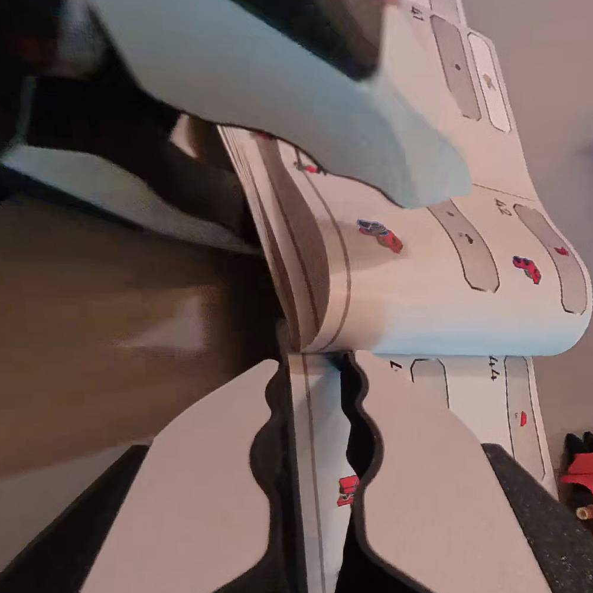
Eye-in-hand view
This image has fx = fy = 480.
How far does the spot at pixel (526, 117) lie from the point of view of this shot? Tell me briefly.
Looks like 252mm.
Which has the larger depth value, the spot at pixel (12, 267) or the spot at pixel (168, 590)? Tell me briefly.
The spot at pixel (12, 267) is deeper.
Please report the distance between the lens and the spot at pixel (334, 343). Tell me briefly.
Estimated at 143mm.
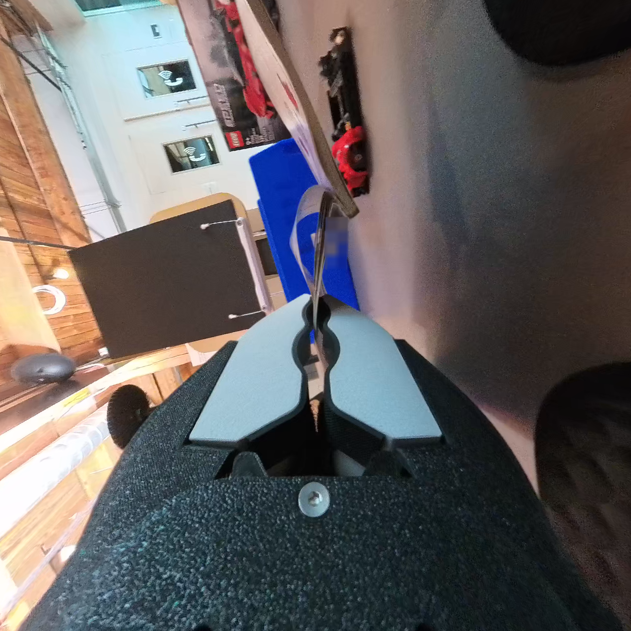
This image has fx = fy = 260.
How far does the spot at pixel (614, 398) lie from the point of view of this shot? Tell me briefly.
Looks like 90mm.
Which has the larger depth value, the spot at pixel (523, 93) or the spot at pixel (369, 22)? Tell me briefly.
The spot at pixel (369, 22) is deeper.
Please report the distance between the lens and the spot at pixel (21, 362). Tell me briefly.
Estimated at 2226mm.
